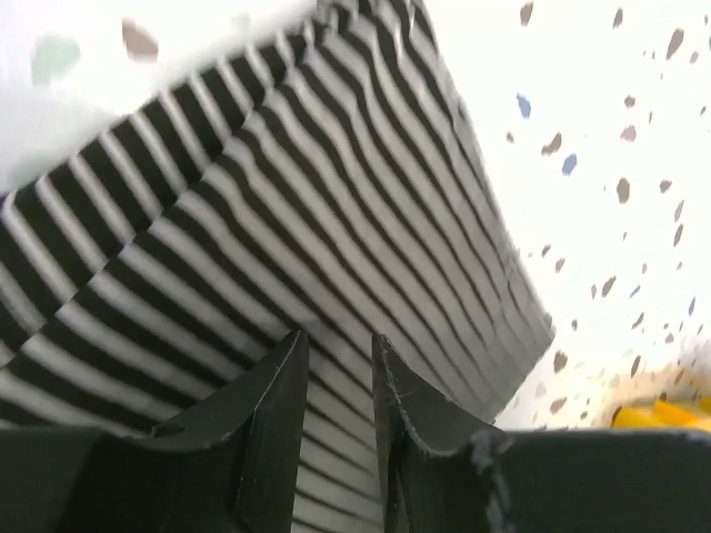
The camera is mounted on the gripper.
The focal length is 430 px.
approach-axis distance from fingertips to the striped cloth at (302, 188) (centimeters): 4.5
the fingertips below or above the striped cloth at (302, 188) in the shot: below
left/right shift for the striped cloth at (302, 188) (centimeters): 1.3 left
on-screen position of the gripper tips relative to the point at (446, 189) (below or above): below
